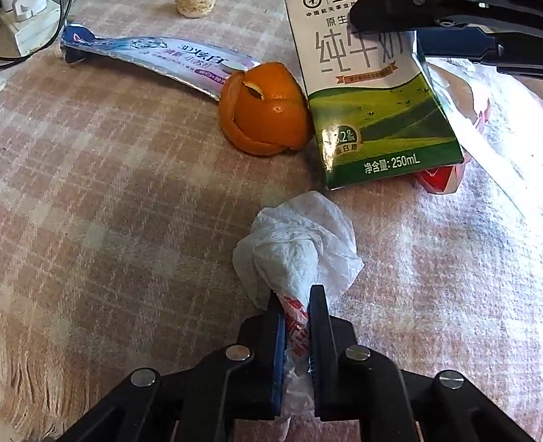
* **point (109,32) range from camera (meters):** 0.190
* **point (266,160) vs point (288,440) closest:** point (288,440)
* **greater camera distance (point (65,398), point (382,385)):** point (65,398)
